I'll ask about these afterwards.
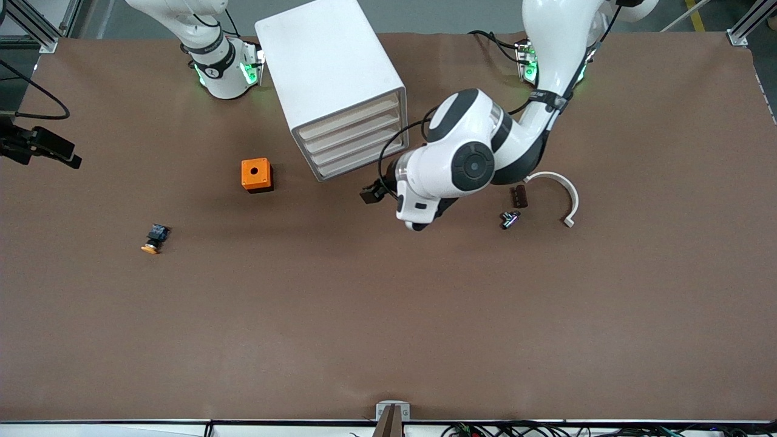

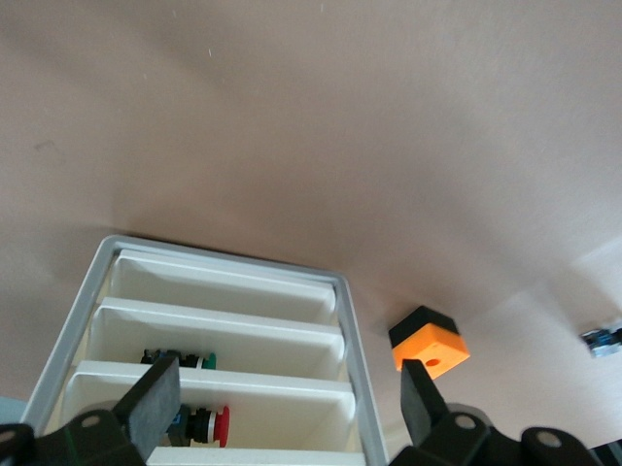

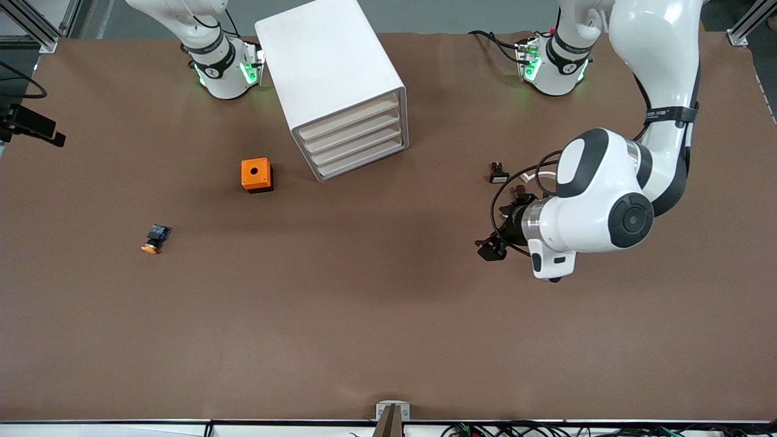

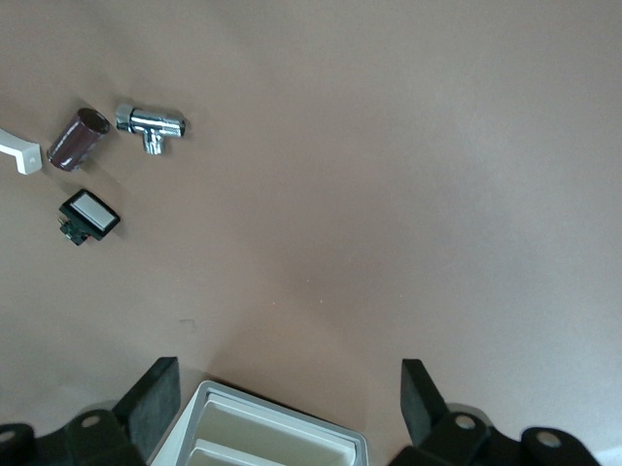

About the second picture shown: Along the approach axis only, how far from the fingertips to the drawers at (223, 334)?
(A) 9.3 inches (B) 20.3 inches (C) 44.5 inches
A
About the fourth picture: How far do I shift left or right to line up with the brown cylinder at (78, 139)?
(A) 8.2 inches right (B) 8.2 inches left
B
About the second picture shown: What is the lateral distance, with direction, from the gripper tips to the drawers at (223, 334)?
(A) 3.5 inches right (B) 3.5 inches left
B
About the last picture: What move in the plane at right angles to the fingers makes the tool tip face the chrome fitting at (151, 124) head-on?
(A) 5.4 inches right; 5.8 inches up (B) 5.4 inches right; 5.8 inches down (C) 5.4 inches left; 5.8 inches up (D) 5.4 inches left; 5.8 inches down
C
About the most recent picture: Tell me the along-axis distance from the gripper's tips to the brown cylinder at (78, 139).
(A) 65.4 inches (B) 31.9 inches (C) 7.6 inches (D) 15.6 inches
C
